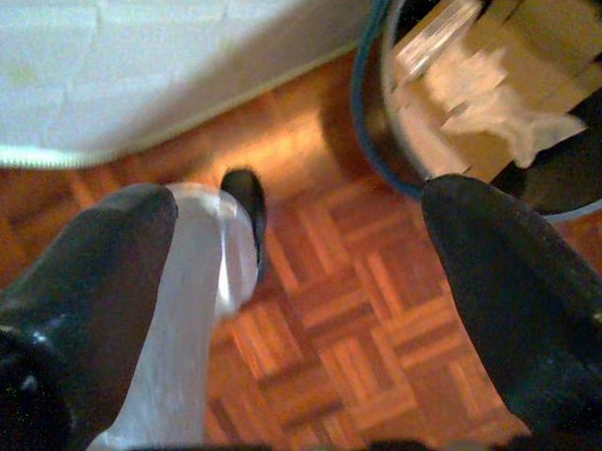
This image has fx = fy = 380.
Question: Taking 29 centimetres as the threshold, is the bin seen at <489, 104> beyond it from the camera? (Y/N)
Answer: Y

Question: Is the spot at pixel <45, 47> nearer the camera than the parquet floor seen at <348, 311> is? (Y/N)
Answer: Y

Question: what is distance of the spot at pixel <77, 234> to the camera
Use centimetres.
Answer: 6.7 centimetres

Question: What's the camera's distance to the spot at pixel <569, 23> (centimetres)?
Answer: 37.2 centimetres

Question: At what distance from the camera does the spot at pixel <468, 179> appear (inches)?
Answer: 3.5 inches

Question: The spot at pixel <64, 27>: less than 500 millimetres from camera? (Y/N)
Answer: Y

